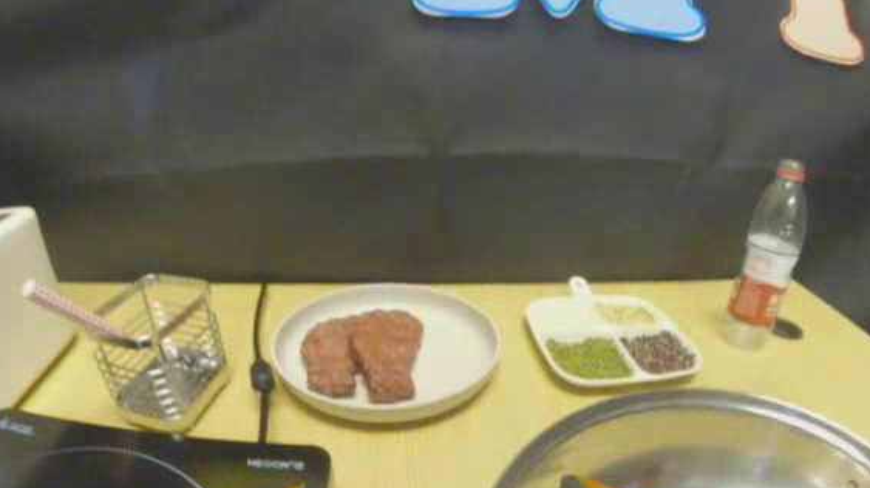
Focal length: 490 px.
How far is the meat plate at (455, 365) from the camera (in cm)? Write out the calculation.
True size ≈ 21.6 cm
Edge pixels: (271, 353), (498, 353)
Size in pixels = 498 - 271 = 227 px
Depth = focal length * true size / size in pixels = 490 * 21.6 / 227 = 46.6 cm
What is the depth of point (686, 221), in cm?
60.7
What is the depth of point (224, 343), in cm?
48.9
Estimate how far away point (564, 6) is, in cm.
48.3
